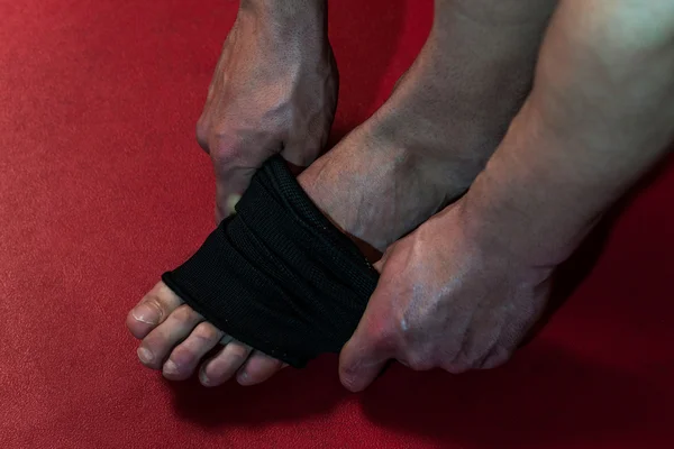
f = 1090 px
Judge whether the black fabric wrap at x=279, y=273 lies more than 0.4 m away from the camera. Yes.
